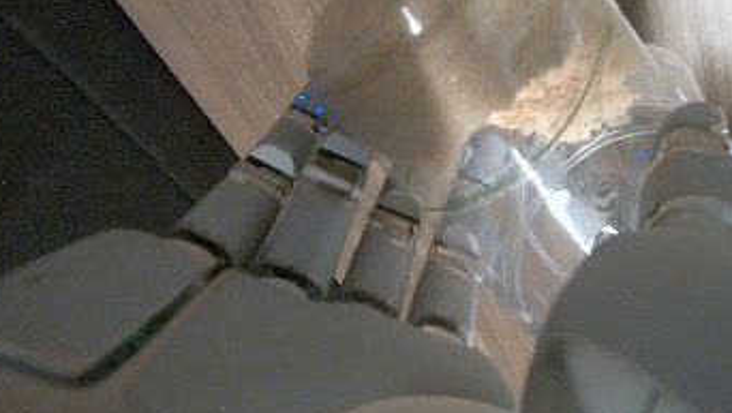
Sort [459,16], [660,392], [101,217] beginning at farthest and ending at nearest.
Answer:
[101,217], [459,16], [660,392]

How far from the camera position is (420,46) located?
4.01 inches

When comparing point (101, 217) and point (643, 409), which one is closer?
point (643, 409)

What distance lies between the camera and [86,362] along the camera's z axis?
6.0 centimetres

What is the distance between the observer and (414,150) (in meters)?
0.118

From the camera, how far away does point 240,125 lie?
573 mm

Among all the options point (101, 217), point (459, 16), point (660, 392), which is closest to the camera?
point (660, 392)

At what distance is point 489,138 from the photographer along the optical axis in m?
0.112

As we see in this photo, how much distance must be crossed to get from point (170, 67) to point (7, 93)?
14.9cm

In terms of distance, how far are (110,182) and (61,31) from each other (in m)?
0.137

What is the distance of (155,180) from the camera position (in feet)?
1.740

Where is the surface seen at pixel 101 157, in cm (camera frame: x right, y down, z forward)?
(-25.0, -4.5, 49.1)

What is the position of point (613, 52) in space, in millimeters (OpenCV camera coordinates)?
(61, -35, 110)

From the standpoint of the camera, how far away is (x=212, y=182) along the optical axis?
0.583 metres

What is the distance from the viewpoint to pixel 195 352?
0.064 meters

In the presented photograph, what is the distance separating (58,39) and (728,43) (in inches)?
22.58

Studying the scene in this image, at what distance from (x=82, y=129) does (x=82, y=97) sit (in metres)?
0.029

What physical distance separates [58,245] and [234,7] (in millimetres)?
250

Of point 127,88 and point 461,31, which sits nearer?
point 461,31

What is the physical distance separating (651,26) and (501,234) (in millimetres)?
305

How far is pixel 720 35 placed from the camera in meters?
0.318

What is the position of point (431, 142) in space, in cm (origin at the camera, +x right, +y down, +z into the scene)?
(1.7, -1.5, 11.5)

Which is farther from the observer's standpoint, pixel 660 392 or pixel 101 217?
pixel 101 217
